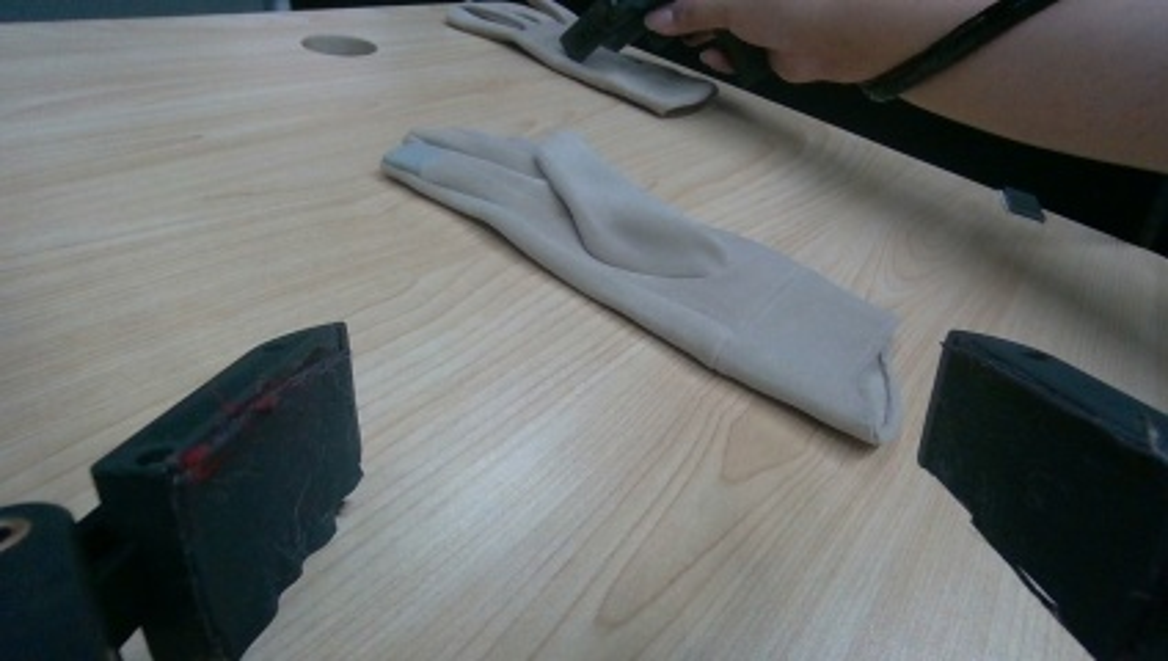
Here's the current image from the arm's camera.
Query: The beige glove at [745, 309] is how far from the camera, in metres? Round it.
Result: 0.24
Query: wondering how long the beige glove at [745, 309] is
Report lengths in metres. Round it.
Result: 0.24
